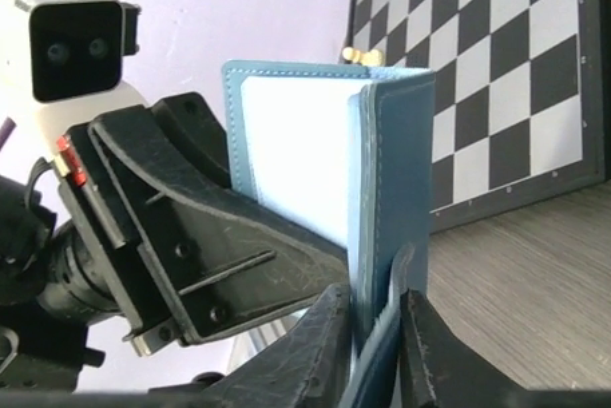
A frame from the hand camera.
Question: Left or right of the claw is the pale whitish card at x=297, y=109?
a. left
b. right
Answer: a

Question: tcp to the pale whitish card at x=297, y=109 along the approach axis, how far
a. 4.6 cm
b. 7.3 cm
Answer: b

